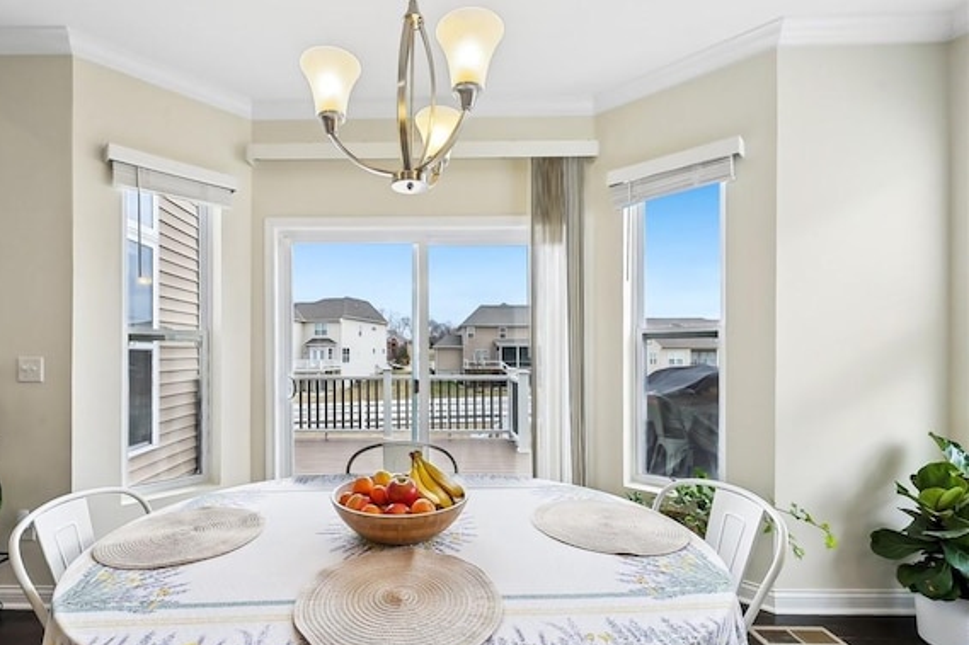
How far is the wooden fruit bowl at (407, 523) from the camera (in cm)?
131.0
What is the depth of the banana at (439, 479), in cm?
152.0
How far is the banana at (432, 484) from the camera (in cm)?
150.4
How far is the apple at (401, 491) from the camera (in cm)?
137.2
